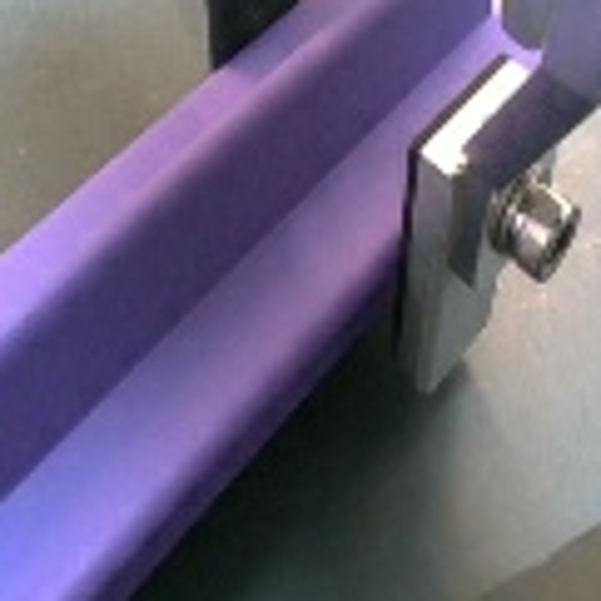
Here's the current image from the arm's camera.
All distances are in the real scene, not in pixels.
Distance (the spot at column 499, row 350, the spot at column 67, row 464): 8.3 cm
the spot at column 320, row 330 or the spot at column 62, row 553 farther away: The spot at column 320, row 330
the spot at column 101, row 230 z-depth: 12.3 cm
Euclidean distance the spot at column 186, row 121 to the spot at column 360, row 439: 5.3 cm
